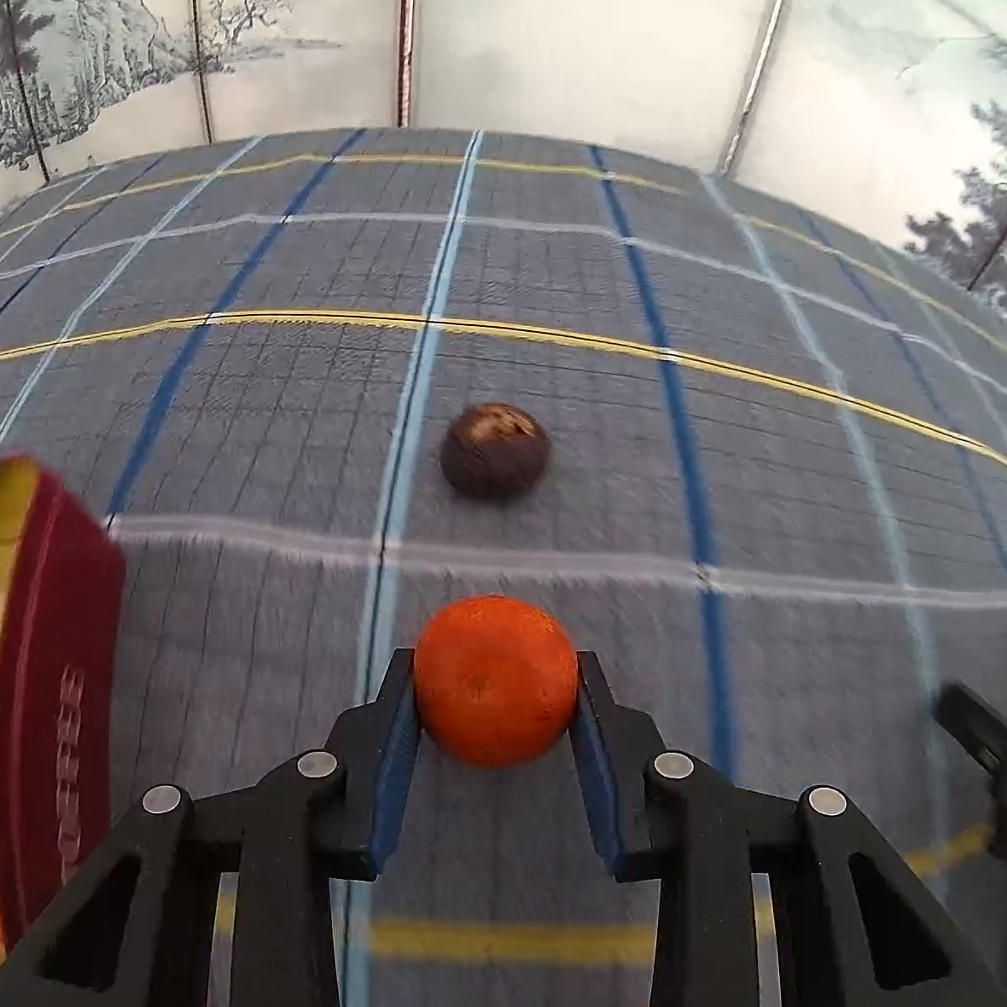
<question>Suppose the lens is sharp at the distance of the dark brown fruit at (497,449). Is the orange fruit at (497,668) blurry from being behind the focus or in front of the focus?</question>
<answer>in front of the focus</answer>
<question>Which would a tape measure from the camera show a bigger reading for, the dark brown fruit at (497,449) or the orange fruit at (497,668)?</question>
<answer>the dark brown fruit</answer>
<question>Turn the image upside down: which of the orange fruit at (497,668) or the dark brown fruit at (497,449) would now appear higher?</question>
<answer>the orange fruit</answer>
